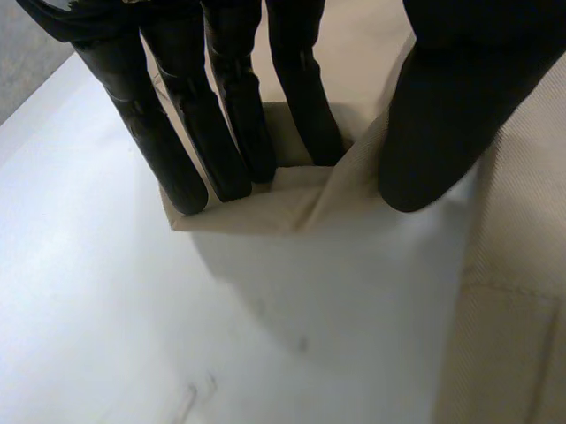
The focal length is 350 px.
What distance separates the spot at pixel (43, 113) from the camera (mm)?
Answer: about 434 mm
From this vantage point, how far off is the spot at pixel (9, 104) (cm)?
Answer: about 50.9 cm
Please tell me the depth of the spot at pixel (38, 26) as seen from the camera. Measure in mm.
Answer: about 492 mm
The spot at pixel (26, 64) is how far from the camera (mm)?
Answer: about 502 mm
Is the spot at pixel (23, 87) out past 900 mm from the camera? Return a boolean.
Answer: false
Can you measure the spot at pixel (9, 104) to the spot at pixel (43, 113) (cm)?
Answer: about 13.2 cm
